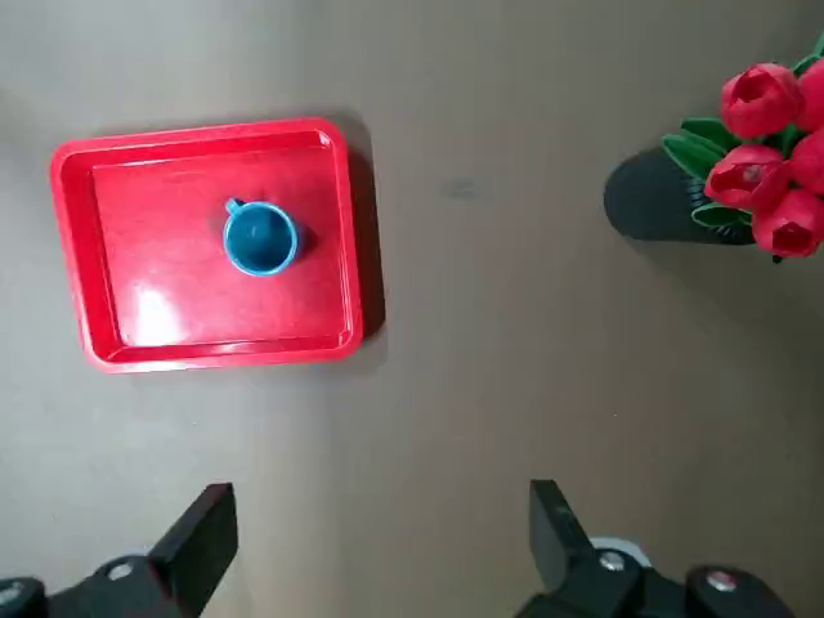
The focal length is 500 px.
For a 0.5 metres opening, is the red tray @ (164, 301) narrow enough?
Yep.
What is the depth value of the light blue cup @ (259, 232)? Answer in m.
0.561 metres.
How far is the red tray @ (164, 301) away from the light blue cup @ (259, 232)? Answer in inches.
6.0 inches.
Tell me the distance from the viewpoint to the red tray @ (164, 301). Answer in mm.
595 millimetres.
